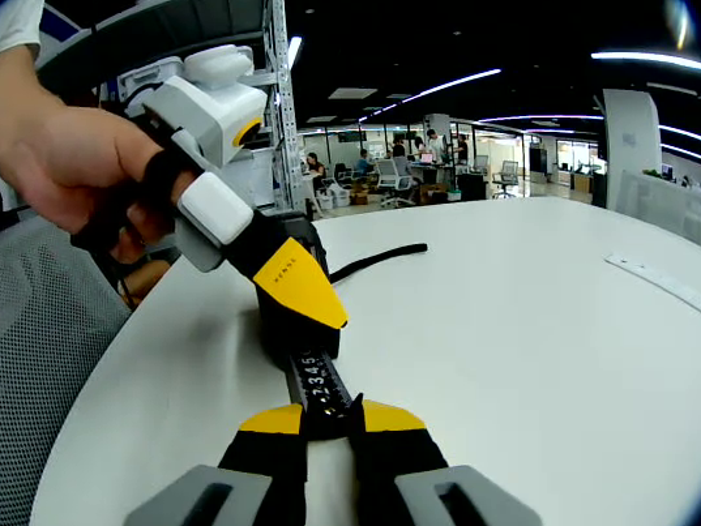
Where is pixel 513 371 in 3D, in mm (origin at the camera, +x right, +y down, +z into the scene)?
(96, 61, 132)

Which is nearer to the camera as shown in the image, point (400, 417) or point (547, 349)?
point (400, 417)

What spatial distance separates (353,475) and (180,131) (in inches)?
7.27

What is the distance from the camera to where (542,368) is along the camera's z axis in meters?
0.127

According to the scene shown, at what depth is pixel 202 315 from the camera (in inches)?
9.05

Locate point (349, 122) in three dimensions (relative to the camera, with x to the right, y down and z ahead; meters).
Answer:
(0.004, -3.078, 5.485)

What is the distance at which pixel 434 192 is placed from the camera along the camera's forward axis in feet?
13.755

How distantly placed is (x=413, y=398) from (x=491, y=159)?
6.368 metres

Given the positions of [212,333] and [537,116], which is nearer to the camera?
[212,333]

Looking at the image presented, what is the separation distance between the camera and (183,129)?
0.117 m

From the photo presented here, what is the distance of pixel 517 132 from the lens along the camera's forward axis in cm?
511.6

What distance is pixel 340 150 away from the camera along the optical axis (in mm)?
5545

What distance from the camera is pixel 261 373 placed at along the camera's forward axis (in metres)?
0.154

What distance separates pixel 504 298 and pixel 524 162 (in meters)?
6.409

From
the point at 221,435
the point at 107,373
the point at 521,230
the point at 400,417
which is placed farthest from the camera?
the point at 521,230

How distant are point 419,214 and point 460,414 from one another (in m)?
0.482

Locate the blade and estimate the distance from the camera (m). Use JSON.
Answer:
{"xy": [319, 384], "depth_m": 0.122}

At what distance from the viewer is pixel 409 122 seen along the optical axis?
5.455 metres
